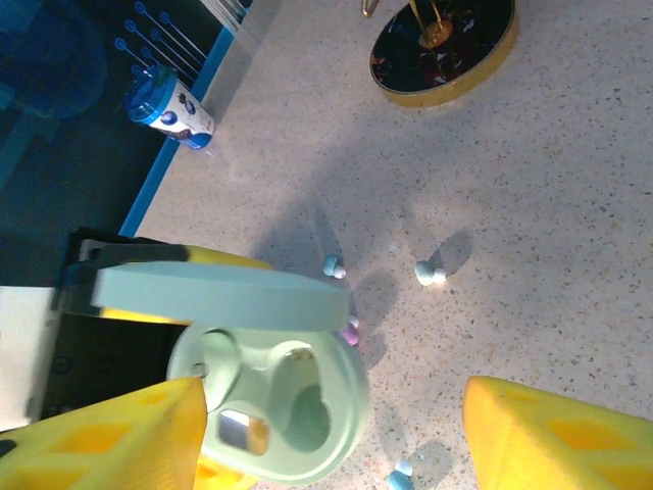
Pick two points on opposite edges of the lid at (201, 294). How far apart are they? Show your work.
True size ≈ 5.4 cm
Edges: (95, 286), (348, 307)
Size in the image = √((348 − 95)² + (307 − 286)²) = 254 px
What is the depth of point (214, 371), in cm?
10.6
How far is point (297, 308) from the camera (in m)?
0.07
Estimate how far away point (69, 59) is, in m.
0.60
